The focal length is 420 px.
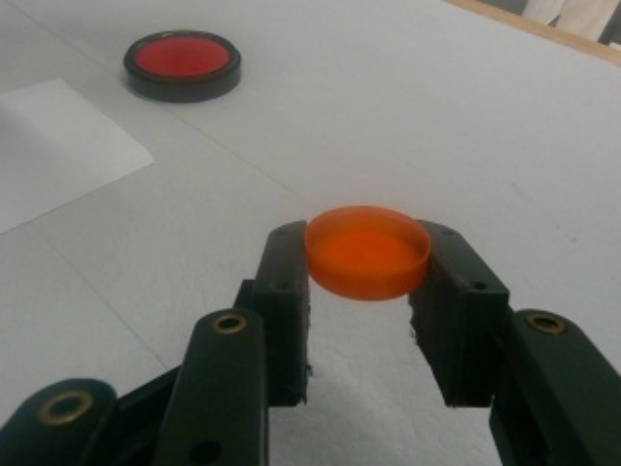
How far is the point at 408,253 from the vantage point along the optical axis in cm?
9.5

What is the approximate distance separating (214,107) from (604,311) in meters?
0.22

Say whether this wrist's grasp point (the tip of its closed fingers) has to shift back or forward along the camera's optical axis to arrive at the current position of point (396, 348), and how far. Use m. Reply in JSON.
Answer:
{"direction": "forward", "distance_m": 0.037}

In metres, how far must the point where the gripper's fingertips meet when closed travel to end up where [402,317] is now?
0.06

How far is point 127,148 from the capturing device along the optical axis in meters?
0.21

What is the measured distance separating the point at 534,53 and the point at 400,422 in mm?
318

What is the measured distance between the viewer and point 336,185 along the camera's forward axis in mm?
206

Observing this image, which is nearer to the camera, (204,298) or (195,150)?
(204,298)

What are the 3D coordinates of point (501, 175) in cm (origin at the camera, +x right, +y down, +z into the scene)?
(10.1, -3.0, 21.9)

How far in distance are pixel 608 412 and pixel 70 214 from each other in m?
0.19

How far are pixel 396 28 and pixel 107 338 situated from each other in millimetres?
313

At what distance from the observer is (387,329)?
0.506ft

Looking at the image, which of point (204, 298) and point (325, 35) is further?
point (325, 35)

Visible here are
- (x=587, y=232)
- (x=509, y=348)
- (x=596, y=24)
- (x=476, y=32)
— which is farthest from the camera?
(x=596, y=24)

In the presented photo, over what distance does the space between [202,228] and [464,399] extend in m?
0.13

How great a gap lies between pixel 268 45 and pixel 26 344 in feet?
0.80

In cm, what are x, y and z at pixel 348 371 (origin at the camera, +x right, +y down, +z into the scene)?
(1.3, 4.7, 14.2)

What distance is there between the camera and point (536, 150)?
23.7cm

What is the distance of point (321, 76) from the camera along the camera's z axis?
0.908 ft

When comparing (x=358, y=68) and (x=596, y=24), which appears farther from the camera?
(x=596, y=24)

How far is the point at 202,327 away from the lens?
68 millimetres

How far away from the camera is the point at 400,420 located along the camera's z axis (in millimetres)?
132

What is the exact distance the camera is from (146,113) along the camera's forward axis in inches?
9.26

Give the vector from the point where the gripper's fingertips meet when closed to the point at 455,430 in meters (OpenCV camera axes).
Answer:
(0.033, 0.056, 0.019)

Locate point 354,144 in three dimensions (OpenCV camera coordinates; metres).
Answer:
(0.024, -0.048, 0.229)

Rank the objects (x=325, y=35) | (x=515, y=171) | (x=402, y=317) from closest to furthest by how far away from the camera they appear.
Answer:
(x=402, y=317), (x=515, y=171), (x=325, y=35)

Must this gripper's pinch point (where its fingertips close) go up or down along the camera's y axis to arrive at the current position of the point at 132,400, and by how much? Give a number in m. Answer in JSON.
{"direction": "down", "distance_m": 0.019}
